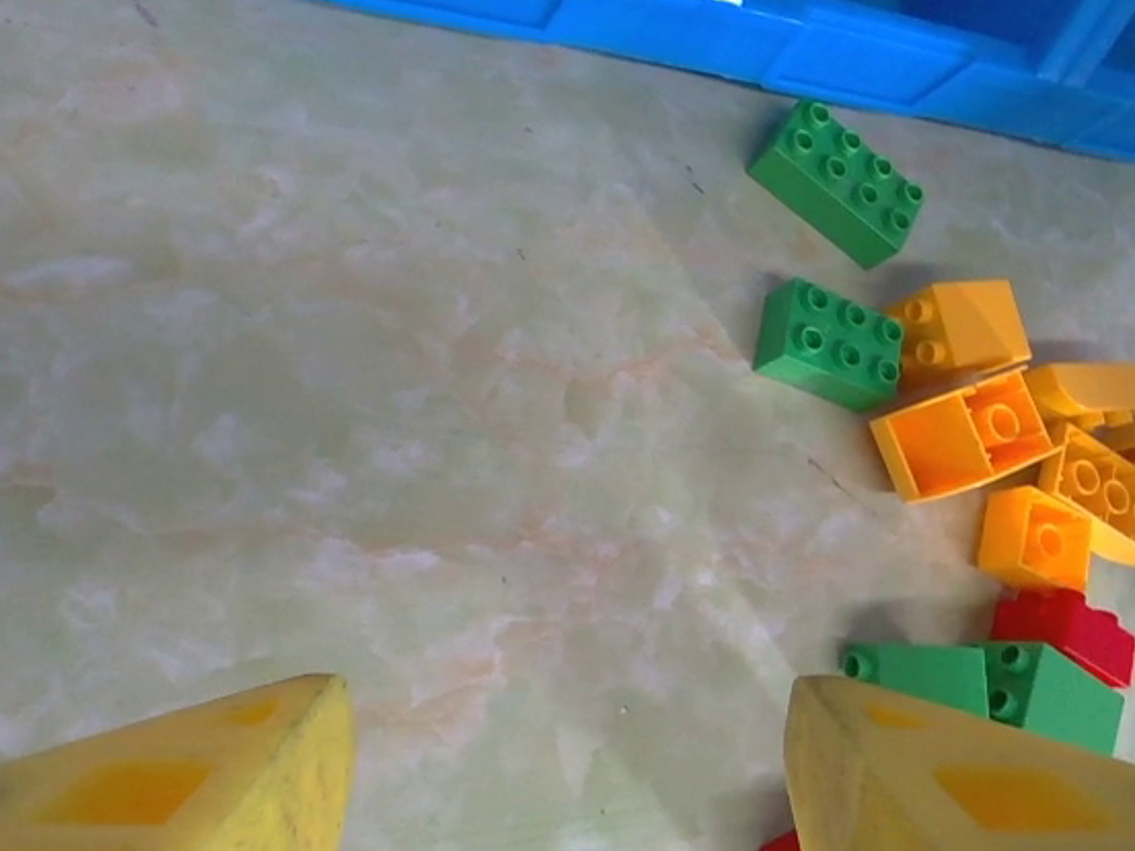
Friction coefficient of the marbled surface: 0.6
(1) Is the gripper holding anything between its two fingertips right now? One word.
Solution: No
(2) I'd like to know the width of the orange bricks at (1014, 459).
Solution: 32 mm.
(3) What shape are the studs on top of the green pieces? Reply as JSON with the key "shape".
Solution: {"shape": "round"}
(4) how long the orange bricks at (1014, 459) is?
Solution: 55 mm.
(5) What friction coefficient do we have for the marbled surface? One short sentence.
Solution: The marbled surface's friction coefficient is 0.6.
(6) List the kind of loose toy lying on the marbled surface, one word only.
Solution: Bricks
